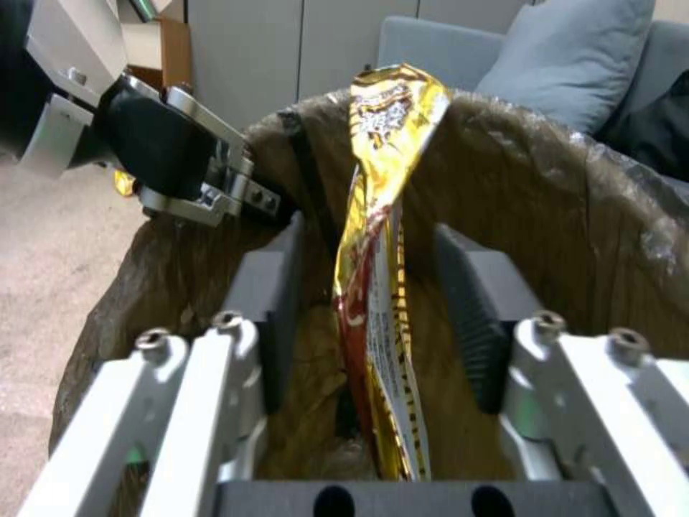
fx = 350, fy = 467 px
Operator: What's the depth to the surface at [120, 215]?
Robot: Depth: 39.8in.
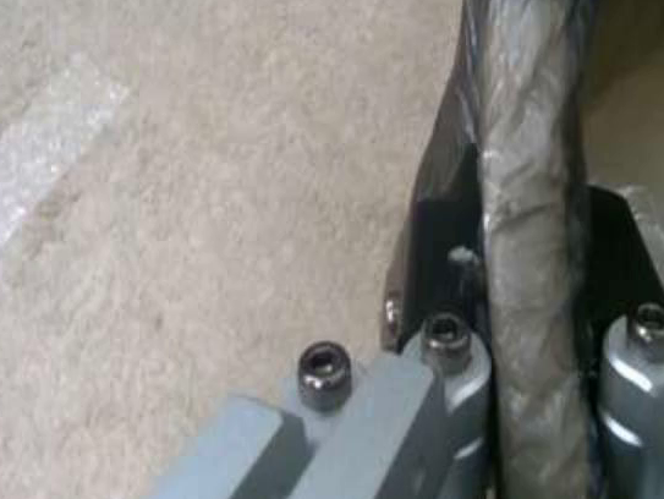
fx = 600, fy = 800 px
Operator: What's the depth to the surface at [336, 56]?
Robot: Depth: 15.1in.
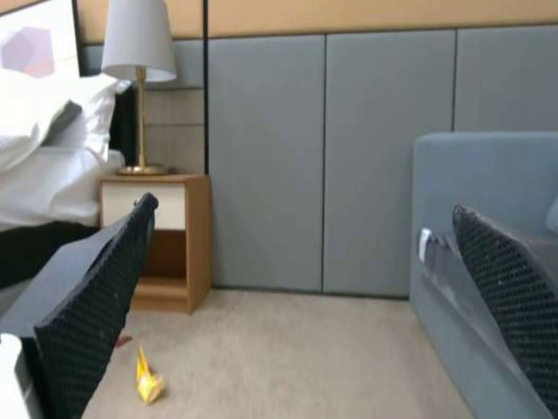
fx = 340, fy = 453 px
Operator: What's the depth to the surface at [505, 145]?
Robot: Depth: 53.1in.
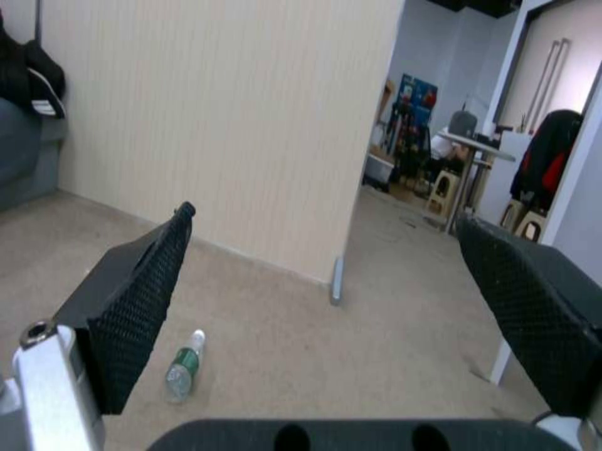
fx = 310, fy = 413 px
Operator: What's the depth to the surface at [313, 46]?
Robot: Depth: 45.4in.
